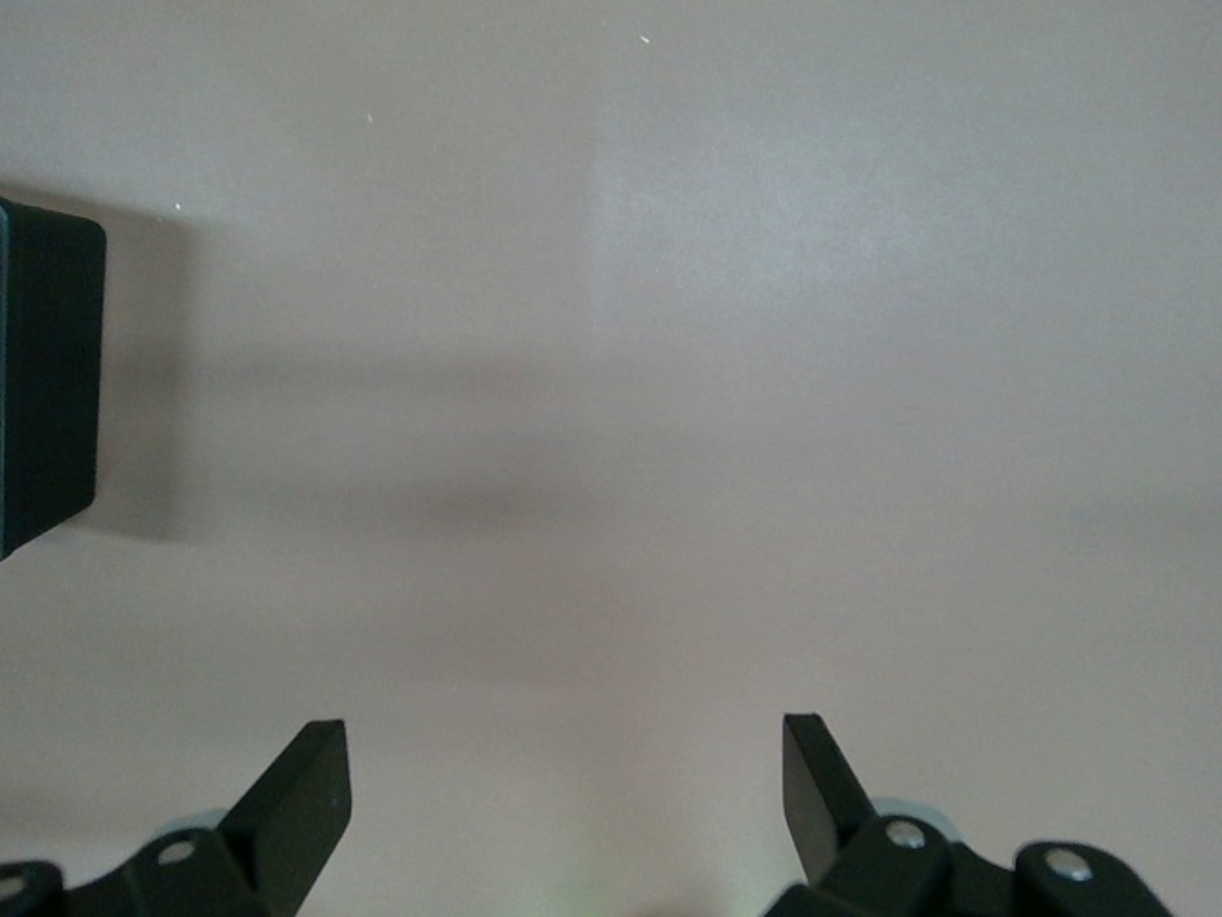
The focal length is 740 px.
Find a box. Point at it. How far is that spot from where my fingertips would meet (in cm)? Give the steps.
Where the fingertips would meet: pixel (567, 730), depth ≈ 16.4 cm
Box: pixel (48, 371), depth ≈ 49.4 cm
Ahead = object depth - fingertip depth = 49.4 - 16.4 = 33.0 cm
Right of the fingertips ≈ -37.2 cm
Down from the fingertips ≈ -12.0 cm
Straight-line distance = sqrt(ahead^2 + right^2 + down^2) = sqrt(33.0^2 + (-37.2)^2 + (-12.0)^2) = 51.2 cm
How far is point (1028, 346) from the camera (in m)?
0.544
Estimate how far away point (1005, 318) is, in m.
0.540
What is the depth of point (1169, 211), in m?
0.520
